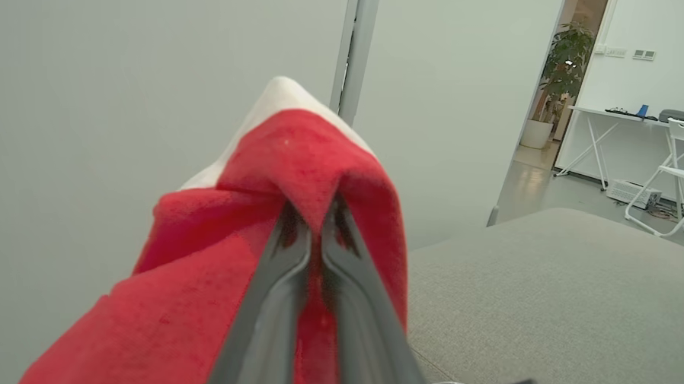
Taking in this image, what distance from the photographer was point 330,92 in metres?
0.775

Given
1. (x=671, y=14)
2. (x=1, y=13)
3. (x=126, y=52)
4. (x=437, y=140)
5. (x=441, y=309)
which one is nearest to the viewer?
(x=1, y=13)

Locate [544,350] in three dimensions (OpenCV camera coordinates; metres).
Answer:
(0.258, 0.203, 0.498)

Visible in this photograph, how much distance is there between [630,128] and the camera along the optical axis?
362.6 cm

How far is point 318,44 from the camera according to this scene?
0.706 meters

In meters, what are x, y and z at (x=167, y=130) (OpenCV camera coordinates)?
(-0.271, -0.098, 0.558)

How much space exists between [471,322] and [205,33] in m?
0.573

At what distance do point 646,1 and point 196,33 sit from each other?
4349mm

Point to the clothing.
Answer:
(241, 271)

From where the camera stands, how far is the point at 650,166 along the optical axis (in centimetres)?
352.1

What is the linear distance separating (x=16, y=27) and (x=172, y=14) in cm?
19.2

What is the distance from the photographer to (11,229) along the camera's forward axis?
450 mm

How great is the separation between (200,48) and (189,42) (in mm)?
20

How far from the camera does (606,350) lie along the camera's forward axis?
518 mm

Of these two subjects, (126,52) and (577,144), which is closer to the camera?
(126,52)

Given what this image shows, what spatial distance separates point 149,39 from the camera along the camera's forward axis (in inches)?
19.28

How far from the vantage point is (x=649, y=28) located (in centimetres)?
341.8

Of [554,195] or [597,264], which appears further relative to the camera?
[554,195]
